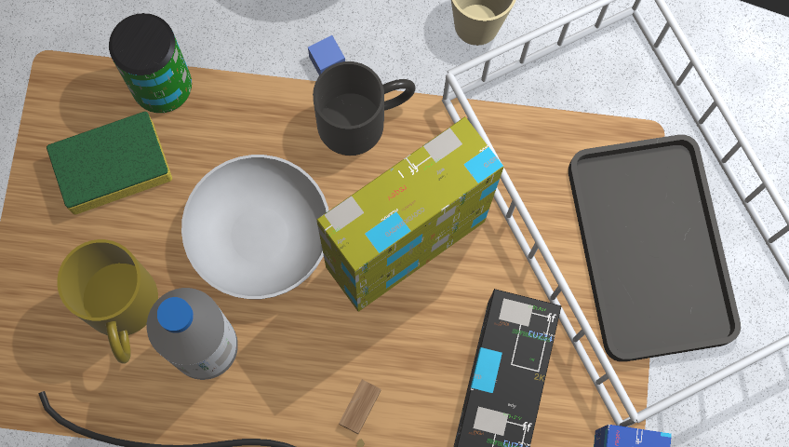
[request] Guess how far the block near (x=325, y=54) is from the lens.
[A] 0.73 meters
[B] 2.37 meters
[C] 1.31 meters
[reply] [C] 1.31 meters
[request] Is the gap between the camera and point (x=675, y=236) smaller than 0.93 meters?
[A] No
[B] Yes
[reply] [A] No
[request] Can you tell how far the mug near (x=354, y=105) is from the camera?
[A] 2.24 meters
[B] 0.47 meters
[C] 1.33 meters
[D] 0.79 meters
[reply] [C] 1.33 meters
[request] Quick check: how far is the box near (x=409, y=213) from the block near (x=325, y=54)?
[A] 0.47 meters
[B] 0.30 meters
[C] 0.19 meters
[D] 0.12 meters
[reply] [B] 0.30 meters
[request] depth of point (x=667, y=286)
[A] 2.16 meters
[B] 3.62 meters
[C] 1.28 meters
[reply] [C] 1.28 meters
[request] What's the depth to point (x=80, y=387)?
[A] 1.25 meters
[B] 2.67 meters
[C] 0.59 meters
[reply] [A] 1.25 meters
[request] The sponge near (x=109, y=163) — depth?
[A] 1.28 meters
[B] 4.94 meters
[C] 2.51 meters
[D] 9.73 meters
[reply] [A] 1.28 meters
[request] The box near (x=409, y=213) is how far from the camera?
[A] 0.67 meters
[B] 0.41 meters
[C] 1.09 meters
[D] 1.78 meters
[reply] [C] 1.09 meters
